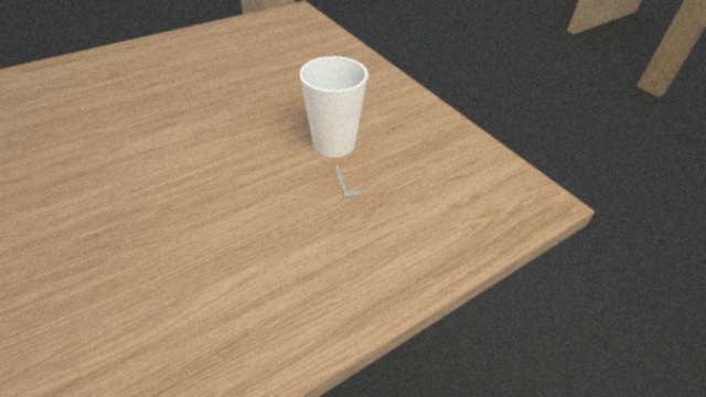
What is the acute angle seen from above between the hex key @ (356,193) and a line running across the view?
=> 76 deg
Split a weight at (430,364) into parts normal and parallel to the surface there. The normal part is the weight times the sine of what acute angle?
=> 90 deg
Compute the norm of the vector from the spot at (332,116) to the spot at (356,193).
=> 4.0 inches
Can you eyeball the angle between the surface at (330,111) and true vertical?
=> 7 deg
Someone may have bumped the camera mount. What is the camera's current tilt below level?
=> 46 deg
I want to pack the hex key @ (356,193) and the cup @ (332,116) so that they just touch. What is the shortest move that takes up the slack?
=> 0.9 inches
